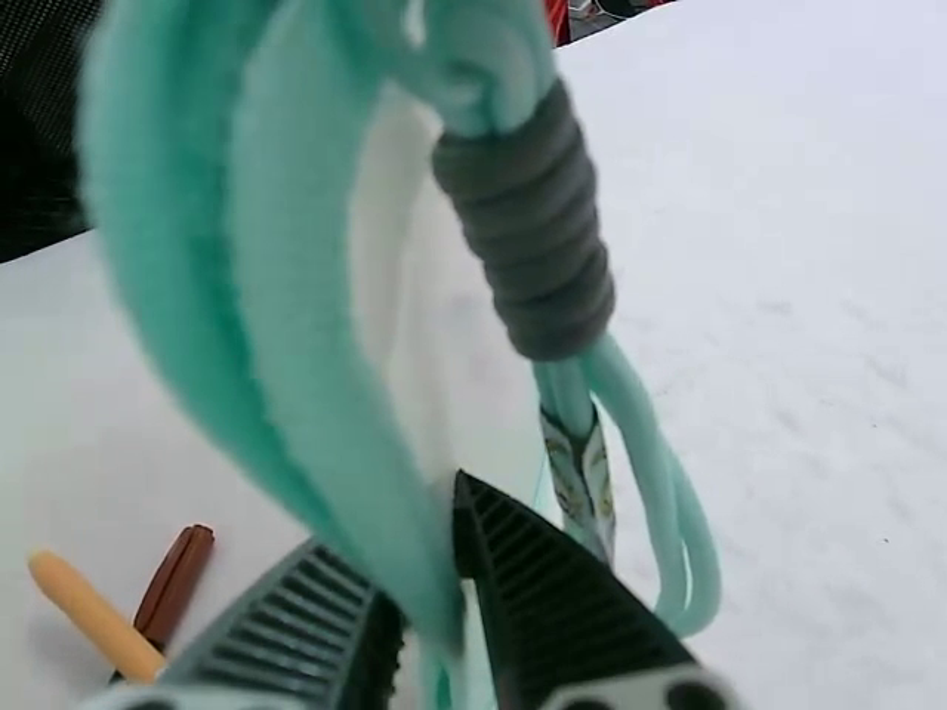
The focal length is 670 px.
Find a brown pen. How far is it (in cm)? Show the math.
Pixel: (172, 585)
Endpoints: (154, 575), (191, 593)
Apparent size = √((191 − 154)² + (593 − 575)²) = 41 px
Physical size ≈ 1.3 cm
Depth = focal length × physical size ÷ apparent size = 670 × 1.3 ÷ 41 = 21.2 cm
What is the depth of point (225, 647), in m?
0.084
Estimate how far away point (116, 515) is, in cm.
23.3
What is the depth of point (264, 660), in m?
0.082
